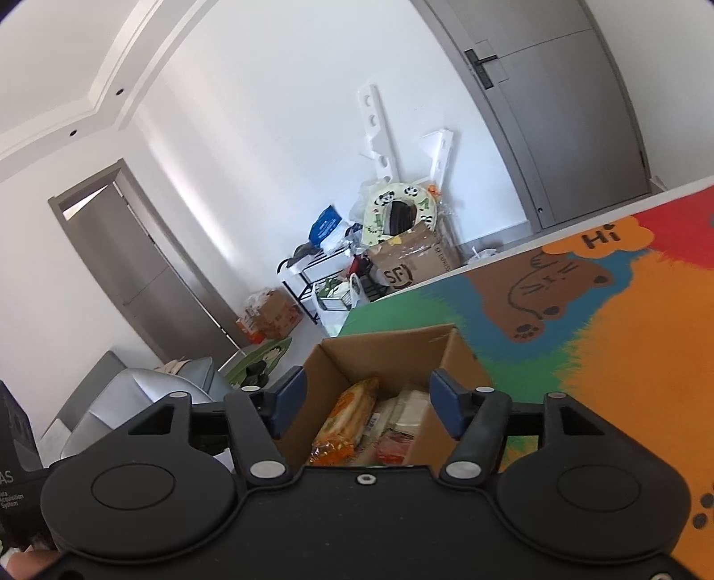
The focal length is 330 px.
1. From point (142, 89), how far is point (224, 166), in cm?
102.3 cm
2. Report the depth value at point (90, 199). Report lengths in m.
1.893 m
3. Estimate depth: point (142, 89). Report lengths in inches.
68.0 in
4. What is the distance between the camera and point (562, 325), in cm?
30.4 cm
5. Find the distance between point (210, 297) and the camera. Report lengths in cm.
256.4 cm
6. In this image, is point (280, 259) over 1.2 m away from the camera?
yep
